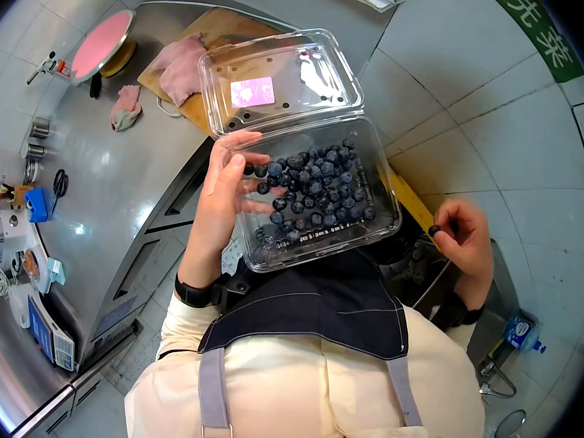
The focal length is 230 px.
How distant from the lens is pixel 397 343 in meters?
0.17

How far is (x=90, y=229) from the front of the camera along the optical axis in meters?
0.49

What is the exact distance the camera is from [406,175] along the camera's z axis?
0.77m

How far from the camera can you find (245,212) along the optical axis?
0.26 meters

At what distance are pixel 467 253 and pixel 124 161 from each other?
29.31 inches

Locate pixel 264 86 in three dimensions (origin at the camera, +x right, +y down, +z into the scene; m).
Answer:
(-0.030, -0.155, 0.227)

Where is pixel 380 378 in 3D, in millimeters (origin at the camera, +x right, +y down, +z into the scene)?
(81, 139, 149)

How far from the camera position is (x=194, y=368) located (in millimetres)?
163

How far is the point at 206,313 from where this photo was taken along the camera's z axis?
280mm

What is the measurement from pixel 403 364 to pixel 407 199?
49.1 centimetres

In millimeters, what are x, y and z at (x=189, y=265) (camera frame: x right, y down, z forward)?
(-118, 54, 236)

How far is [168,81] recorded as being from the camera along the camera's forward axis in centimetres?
40.8

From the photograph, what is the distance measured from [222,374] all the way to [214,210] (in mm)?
149

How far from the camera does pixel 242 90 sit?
226mm

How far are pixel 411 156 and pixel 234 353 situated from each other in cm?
73.0

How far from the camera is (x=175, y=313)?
0.26 meters

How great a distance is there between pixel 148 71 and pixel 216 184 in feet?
1.79
